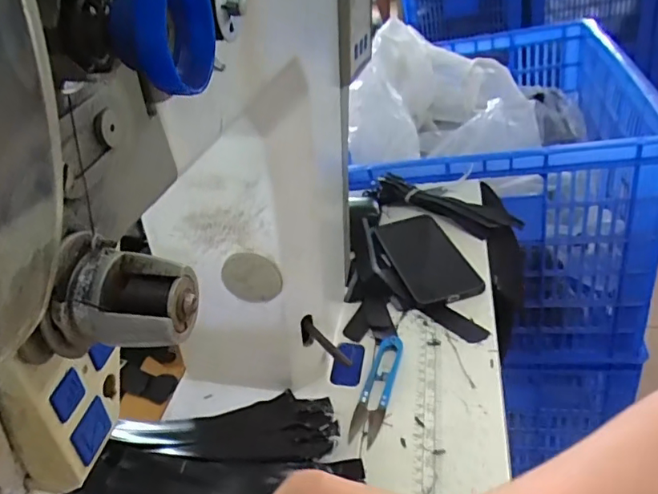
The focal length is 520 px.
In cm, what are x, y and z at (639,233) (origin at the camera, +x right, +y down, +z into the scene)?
(44.5, -1.9, 75.9)

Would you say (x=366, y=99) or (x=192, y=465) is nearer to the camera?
(x=192, y=465)

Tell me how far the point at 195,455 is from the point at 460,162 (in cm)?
52.7

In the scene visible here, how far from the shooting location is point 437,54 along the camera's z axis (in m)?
1.068

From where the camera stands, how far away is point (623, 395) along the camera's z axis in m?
0.939

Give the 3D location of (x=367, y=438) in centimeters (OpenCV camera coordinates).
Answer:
(3.2, 15.7, 42.9)

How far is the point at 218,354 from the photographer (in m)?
0.452

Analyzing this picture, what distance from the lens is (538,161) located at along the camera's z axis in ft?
2.376

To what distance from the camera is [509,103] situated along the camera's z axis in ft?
3.435

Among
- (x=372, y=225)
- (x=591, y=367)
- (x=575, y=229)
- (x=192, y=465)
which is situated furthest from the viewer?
(x=591, y=367)

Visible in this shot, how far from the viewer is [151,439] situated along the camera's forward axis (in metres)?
0.412

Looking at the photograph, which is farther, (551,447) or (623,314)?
(551,447)

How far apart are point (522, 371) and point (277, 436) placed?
26.23 inches

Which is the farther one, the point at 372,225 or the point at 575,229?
the point at 575,229

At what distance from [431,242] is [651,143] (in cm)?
31.8

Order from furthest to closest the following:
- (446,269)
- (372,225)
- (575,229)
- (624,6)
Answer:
(624,6) > (575,229) > (372,225) > (446,269)

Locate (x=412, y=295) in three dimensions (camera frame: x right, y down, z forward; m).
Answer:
(0.088, 0.051, 0.554)

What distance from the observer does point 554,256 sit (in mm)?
814

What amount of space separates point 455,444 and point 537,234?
0.484 meters

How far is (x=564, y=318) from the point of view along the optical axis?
87.7 centimetres

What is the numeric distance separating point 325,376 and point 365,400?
1.66 inches

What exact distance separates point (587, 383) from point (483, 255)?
19.87 inches

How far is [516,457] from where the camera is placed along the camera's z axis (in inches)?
43.42
